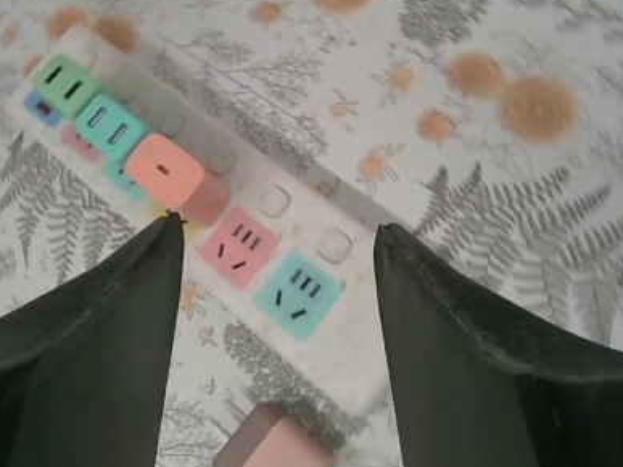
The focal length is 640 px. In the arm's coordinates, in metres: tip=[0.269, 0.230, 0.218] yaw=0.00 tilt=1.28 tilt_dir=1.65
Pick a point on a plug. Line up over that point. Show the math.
Plug: at (158, 165)
Where the gripper would land: (378, 340)
Error right in the picture ≈ -0.100 m
Error up in the picture ≈ 0.080 m
Picture right, in the arm's axes = (cos(yaw), sin(yaw)) = (cos(0.00), sin(0.00)) = (1.000, 0.000)
Picture up, in the arm's axes = (-sin(yaw), cos(yaw)) = (0.000, 1.000)
Move = error right × picture right + error up × picture up = -0.100 × (1.000, 0.000) + 0.080 × (0.000, 1.000) = (-0.100, 0.080) m
Goal = tip + move = (0.269, 0.230) + (-0.100, 0.080) = (0.169, 0.310) m
Length of the move = √((-0.100)² + 0.080²) = 0.128 m
Already lined up (within 0.02 m)? 0.128 ≥ 0.02, so no
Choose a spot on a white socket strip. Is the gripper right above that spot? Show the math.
White socket strip: at (340, 356)
Where the gripper would land: (378, 340)
Error right in the picture ≈ -0.016 m
Error up in the picture ≈ -0.011 m
Picture right, in the arm's axes = (cos(yaw), sin(yaw)) = (cos(0.00), sin(0.00)) = (1.000, 0.000)
Picture up, in the arm's axes = (-sin(yaw), cos(yaw)) = (0.000, 1.000)
Move = error right × picture right + error up × picture up = -0.016 × (1.000, 0.000) + (-0.011) × (0.000, 1.000) = (-0.016, -0.011) m
Goal = tip + move = (0.269, 0.230) + (-0.016, -0.011) = (0.253, 0.219) m
Length of the move = √((-0.016)² + (-0.011)²) = 0.019 m
Lined up (within 0.02 m)? 0.019 < 0.02, so yes
